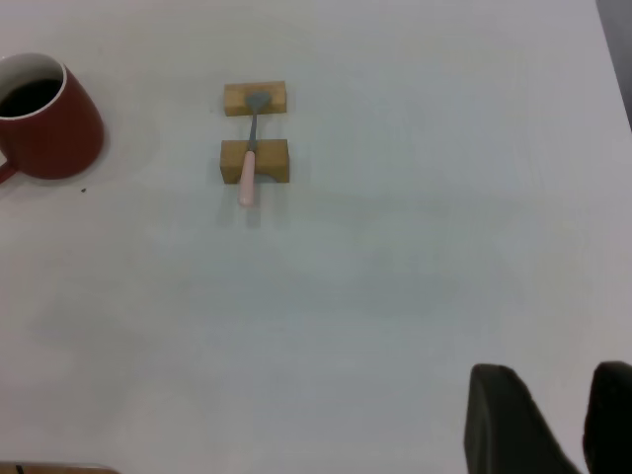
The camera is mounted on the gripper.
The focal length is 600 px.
### Check the photo: how much farther is pixel (113, 57) than pixel (536, 355)?
17.5 centimeters.

### Check the photo: how much farther is pixel (330, 33) than pixel (220, 431)?
20.8 centimeters.

### Check the photo: how much farther is pixel (177, 135) than pixel (351, 372)?
12.4 centimeters.

### From this vantage point, how far off is pixel (288, 457)?
45.4 centimeters.

### what is distance between pixel (113, 57) and pixel (177, 135)
13.6 centimeters.

